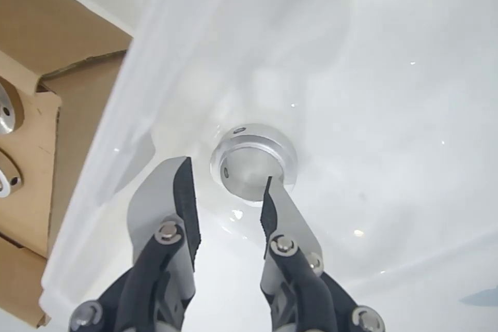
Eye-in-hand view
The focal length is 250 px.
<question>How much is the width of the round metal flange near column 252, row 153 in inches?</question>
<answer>2.0</answer>
